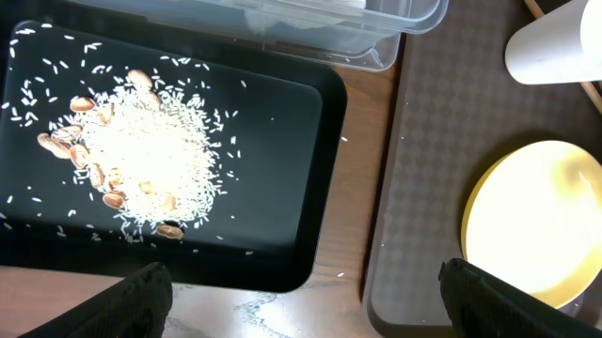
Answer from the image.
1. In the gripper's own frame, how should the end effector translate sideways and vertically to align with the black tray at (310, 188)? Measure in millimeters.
right 8mm / down 68mm
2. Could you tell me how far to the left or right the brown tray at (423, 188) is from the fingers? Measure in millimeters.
right 122mm
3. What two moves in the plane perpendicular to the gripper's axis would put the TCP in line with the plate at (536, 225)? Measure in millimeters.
right 261mm / down 132mm
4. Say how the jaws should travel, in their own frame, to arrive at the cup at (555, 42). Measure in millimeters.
right 208mm / up 57mm / forward 199mm
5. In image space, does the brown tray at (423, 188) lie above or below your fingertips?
above
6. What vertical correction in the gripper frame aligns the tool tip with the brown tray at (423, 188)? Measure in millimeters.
down 79mm
